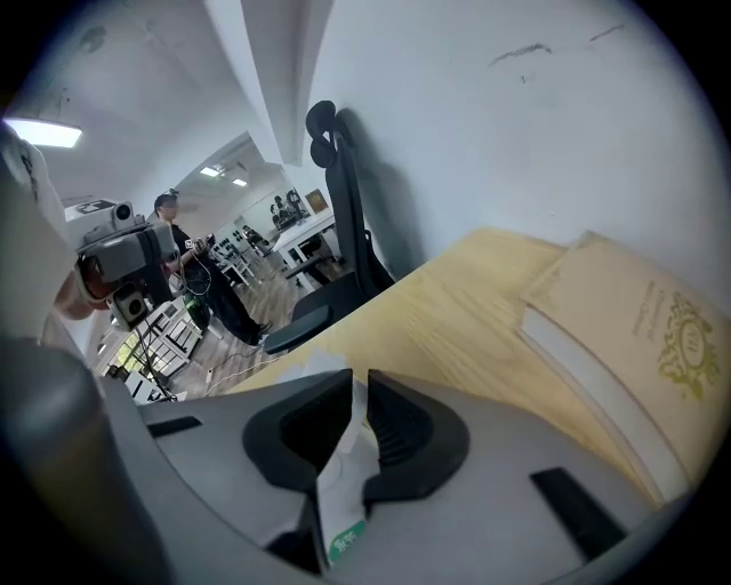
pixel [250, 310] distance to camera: 2862 mm.
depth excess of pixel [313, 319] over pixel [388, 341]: 298 mm.
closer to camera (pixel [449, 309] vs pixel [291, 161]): Pixel [449, 309].
